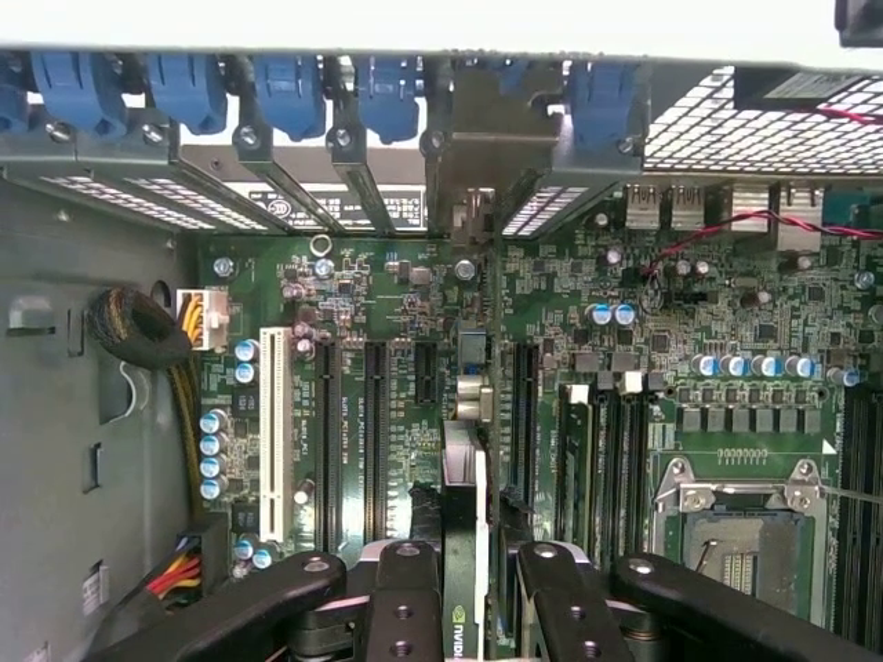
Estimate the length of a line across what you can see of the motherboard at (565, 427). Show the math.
True size: about 27.3 cm
Edges: (203, 430), (847, 425)
Size in pixels = sqrt((847 - 203)^2 + (430 - 425)^2) = 644 px
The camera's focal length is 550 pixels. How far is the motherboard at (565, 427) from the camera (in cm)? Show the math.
Depth = focal length * true size / size in pixels = 550 * 27.3 / 644 = 23.3 cm
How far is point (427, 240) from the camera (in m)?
0.226
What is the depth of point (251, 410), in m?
0.224
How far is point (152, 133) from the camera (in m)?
0.114
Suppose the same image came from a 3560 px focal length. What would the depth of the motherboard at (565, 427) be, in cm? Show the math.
Depth = focal length * true size / size in pixels = 3560 * 27.3 / 644 = 150.9 cm
